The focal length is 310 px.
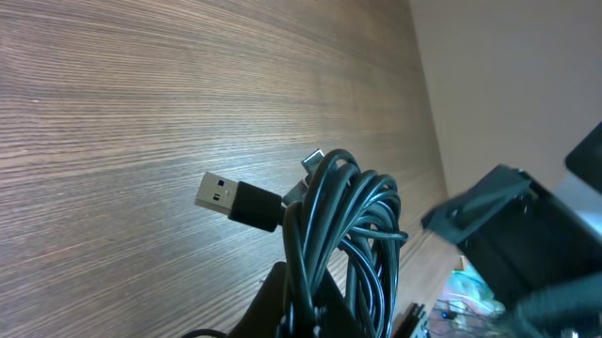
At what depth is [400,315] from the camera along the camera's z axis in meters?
0.540

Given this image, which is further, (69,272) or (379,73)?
(379,73)

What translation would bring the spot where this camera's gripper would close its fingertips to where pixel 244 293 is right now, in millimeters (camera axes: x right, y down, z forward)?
(-54, 85, 196)

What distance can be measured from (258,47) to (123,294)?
283 mm

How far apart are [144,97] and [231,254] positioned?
157 millimetres

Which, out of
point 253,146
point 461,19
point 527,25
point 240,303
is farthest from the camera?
point 461,19

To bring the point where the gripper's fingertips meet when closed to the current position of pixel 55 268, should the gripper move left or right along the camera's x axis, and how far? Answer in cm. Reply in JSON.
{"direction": "left", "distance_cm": 15.1}

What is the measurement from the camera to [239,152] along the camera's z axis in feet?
1.021

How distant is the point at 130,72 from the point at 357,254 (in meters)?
0.224

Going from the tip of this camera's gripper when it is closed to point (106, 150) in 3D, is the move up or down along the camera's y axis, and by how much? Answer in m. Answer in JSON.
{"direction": "up", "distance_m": 0.048}

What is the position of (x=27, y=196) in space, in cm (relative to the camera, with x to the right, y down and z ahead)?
(-16.4, 1.6, 18.1)

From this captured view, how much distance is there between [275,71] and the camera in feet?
1.224

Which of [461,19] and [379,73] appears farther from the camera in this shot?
[461,19]

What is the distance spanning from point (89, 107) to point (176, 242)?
119 millimetres

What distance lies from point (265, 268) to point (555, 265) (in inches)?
9.34

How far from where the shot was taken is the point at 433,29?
85.9 centimetres

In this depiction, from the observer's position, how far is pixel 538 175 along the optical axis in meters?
0.757

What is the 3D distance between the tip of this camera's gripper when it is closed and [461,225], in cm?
13.9

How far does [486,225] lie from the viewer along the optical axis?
0.673 feet

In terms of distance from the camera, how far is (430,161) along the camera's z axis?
802 mm

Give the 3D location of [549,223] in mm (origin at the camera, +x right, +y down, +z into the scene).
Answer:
(149, 32, 181)

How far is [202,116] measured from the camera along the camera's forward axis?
0.933 feet

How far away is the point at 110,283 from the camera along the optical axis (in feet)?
0.680

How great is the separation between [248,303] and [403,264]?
0.378 m

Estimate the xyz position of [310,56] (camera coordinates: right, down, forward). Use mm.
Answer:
(13, -163, 439)

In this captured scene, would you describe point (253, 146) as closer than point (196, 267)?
No

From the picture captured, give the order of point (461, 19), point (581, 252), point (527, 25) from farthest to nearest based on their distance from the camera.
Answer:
point (461, 19) > point (527, 25) > point (581, 252)
